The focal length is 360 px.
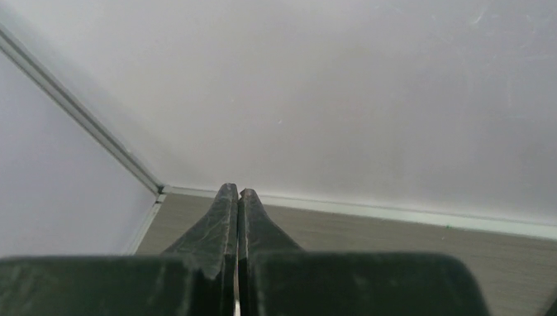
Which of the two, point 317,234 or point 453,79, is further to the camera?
point 317,234

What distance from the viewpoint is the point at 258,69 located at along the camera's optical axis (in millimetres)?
524

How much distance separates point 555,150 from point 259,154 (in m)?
0.448

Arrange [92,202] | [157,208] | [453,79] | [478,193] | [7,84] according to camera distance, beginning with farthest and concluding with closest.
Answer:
[157,208], [92,202], [7,84], [478,193], [453,79]

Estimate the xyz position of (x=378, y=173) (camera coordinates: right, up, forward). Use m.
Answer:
(0.170, -0.026, 0.634)

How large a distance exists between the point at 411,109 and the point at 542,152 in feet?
0.564

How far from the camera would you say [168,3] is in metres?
0.473

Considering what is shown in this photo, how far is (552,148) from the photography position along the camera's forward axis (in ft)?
1.574

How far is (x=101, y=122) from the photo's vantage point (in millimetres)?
813

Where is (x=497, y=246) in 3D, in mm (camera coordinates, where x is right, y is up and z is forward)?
(345, -139, 598)

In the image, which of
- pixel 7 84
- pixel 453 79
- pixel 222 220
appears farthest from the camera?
pixel 7 84

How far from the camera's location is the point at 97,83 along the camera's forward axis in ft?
2.244

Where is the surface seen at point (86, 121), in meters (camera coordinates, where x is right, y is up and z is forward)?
(-0.446, 0.085, 0.789)

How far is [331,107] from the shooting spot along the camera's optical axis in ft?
1.772

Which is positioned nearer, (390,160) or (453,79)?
(453,79)

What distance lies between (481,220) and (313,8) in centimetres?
46.2

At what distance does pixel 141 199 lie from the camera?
96.5cm

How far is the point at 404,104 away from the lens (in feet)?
1.624

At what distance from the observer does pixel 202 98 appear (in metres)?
0.618

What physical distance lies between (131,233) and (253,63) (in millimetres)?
625

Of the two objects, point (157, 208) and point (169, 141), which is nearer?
point (169, 141)

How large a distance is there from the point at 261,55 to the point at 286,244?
444mm

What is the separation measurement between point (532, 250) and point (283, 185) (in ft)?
1.413
